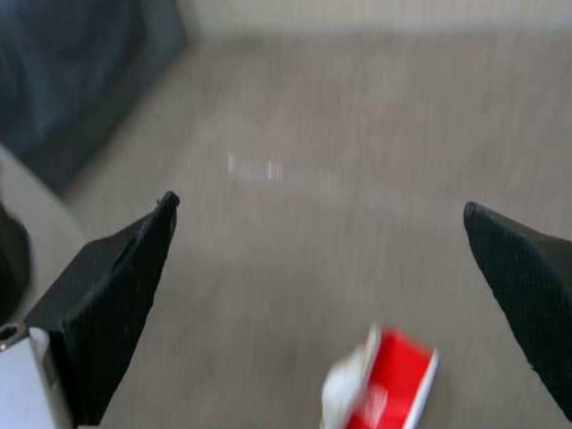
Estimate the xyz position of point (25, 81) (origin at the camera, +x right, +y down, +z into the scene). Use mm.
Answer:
(-493, -190, 660)

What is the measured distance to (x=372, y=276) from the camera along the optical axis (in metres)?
0.475

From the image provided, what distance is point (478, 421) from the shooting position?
0.344m

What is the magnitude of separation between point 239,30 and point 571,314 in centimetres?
101.9

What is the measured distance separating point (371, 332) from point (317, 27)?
663 millimetres

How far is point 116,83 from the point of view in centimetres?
84.5

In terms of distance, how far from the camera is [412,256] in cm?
47.5

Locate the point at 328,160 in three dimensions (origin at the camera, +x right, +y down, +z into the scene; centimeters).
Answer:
(8.1, -7.5, 63.5)

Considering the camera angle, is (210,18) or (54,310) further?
(210,18)

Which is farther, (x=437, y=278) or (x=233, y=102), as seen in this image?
(x=233, y=102)

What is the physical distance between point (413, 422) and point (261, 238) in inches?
12.35

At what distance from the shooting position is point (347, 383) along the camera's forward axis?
37.1 cm

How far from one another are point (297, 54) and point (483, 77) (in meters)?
0.449

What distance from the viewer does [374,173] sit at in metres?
0.585

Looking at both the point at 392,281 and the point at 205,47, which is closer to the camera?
the point at 392,281

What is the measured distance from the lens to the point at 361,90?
28.81 inches

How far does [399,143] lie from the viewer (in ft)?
2.002

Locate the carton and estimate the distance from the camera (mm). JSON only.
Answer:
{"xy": [386, 390], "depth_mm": 360}
